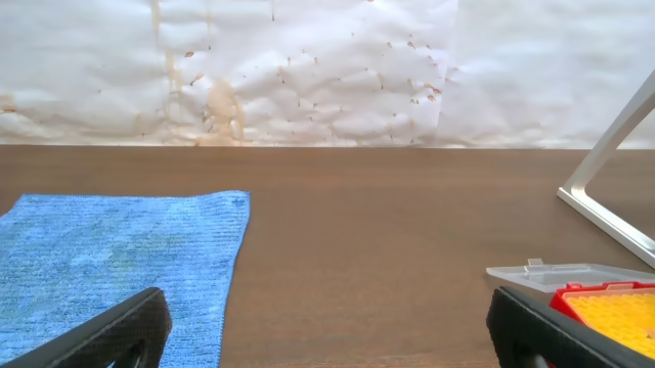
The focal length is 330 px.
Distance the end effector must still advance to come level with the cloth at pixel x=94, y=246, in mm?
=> It's 202 mm.
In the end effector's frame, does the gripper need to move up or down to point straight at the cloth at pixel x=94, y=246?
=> The gripper should go down.
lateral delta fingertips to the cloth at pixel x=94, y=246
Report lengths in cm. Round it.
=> Roughly 26 cm to the left.
